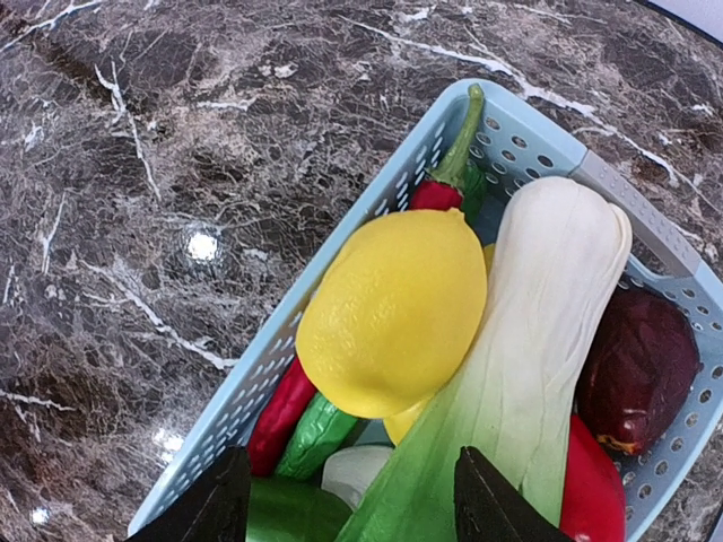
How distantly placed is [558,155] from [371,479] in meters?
0.194

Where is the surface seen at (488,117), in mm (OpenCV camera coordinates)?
(61, -69, 156)

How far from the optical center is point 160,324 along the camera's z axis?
0.242 meters

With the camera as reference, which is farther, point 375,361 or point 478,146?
point 478,146

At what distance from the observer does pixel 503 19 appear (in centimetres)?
23.2

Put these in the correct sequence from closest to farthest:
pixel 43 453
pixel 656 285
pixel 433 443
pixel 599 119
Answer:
pixel 433 443 → pixel 656 285 → pixel 599 119 → pixel 43 453

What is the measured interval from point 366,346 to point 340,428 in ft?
0.340

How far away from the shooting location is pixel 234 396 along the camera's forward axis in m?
0.157

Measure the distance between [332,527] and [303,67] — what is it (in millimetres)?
285

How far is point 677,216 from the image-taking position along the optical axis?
0.211 metres

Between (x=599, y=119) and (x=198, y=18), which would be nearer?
(x=599, y=119)

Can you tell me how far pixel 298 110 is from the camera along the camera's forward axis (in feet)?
0.793

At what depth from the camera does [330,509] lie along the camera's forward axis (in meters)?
0.181

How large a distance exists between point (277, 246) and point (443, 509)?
0.179m

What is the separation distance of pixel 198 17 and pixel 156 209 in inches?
6.63

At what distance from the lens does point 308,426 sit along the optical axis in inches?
7.98

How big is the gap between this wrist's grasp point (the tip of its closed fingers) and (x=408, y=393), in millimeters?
39

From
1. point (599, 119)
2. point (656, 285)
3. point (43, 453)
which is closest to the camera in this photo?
point (656, 285)

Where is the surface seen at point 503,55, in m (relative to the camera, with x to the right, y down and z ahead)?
(0.108, -0.153, 0.231)

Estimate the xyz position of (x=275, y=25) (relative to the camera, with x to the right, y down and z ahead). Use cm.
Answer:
(-5.8, -18.7, 24.9)

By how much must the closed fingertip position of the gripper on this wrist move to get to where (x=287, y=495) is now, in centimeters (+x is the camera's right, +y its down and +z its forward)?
(-3.4, 6.8, 8.9)

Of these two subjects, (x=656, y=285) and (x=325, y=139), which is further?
(x=325, y=139)

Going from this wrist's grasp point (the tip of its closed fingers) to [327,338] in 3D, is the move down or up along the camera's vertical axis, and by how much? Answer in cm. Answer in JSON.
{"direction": "up", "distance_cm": 3.0}

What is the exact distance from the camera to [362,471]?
203mm

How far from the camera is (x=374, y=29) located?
241 millimetres

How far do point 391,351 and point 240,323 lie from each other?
0.464ft

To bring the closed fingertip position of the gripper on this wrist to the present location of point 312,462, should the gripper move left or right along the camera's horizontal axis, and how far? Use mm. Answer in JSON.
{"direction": "left", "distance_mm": 23}
